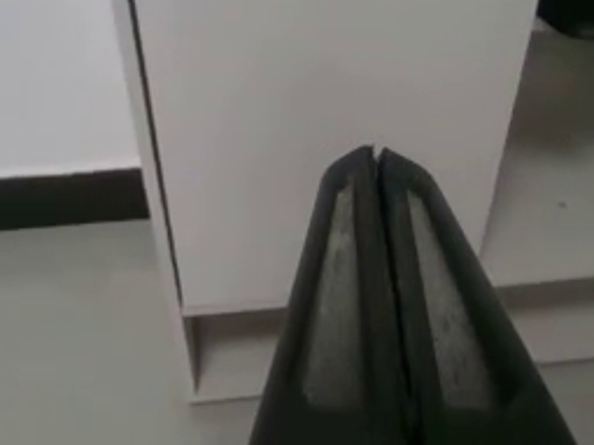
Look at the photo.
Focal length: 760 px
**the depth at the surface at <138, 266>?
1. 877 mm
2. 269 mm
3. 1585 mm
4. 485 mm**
1

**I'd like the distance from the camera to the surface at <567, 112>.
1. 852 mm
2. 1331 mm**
1

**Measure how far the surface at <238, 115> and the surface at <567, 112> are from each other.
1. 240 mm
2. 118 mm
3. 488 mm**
3

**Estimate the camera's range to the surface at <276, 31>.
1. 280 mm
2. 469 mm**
2

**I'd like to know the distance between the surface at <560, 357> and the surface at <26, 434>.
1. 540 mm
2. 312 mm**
1

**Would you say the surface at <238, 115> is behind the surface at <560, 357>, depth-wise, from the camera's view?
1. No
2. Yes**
1

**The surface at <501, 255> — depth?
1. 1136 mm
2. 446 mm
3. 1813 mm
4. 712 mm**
4

